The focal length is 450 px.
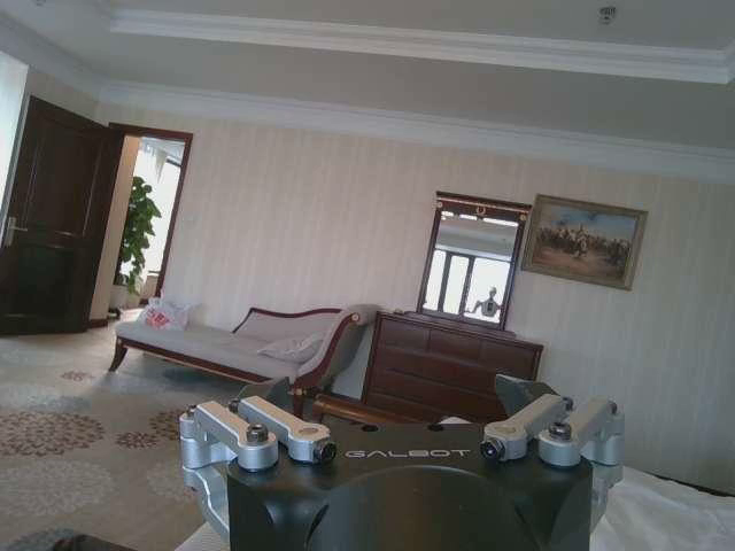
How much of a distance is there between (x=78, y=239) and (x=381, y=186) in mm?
2695

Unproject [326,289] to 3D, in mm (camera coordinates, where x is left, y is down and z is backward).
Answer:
(343, 75, -3704)

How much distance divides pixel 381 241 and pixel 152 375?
2.03 metres

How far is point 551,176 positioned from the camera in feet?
11.17

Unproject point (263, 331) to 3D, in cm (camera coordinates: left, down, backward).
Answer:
(86.1, 41.3, -371.1)

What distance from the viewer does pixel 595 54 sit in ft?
8.06

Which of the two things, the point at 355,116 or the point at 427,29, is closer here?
the point at 427,29

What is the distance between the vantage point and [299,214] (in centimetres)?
377.4

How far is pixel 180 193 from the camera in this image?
3.97m

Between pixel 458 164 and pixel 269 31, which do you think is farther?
pixel 458 164

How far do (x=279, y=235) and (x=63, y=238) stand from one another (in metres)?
1.86

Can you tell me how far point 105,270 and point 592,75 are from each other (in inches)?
168.13

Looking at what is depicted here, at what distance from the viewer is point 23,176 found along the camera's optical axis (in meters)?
3.48

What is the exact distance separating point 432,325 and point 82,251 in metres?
3.14

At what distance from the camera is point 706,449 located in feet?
10.14

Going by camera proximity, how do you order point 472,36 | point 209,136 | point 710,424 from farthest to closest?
point 209,136, point 710,424, point 472,36

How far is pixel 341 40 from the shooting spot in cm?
270.1

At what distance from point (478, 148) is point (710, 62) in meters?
1.49

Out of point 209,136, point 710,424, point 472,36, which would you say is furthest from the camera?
point 209,136

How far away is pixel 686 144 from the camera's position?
3160 mm

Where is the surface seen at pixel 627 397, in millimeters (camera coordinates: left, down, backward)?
(-1850, 838, -3216)

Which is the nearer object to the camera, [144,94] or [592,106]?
[592,106]

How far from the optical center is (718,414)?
3091 mm
